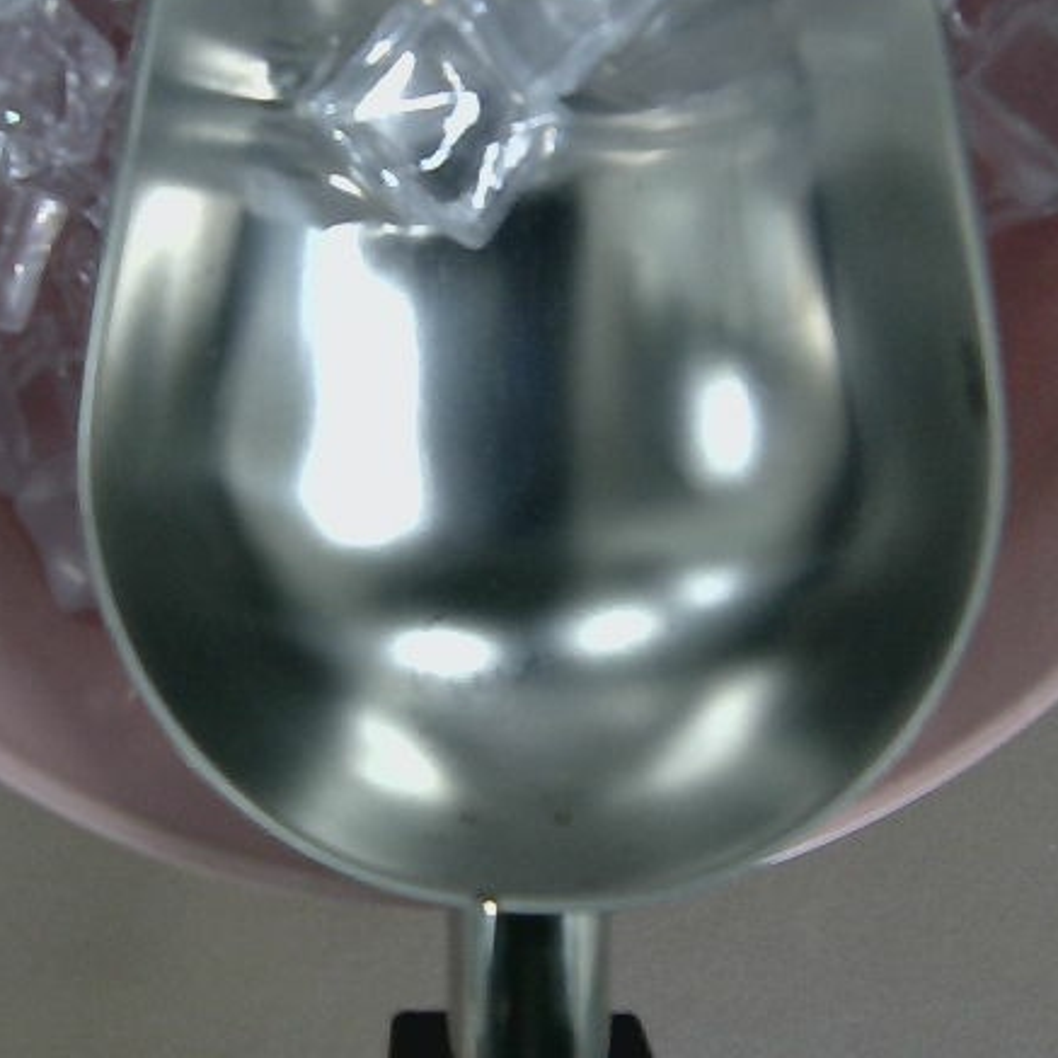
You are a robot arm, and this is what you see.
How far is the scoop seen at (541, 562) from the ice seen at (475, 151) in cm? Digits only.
5.2

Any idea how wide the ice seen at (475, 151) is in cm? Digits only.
2.6

